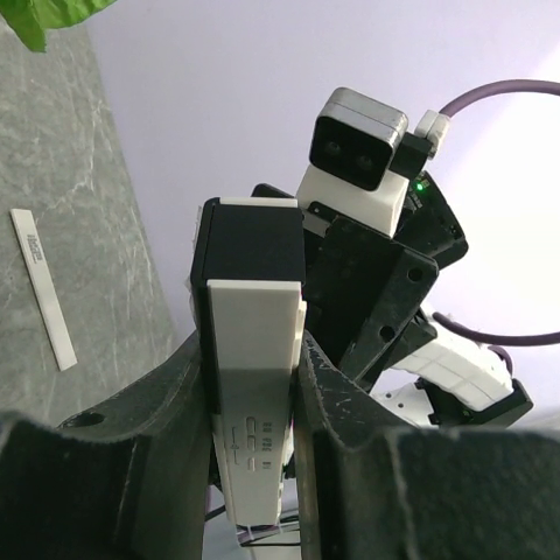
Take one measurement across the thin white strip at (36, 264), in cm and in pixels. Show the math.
True size ≈ 15.2 cm
Edge pixels: (19, 209), (68, 367)
Apparent size = sqrt((68 - 19)^2 + (367 - 209)^2) = 165 px
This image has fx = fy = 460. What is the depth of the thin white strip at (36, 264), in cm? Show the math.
Distance = focal length * true size / apparent size = 460 * 15.2 / 165 = 42.4 cm
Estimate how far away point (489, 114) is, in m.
0.786
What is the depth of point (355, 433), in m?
0.070
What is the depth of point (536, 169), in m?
0.787
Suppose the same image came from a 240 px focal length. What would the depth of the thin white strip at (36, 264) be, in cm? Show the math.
Distance = focal length * true size / apparent size = 240 * 15.2 / 165 = 22.1 cm
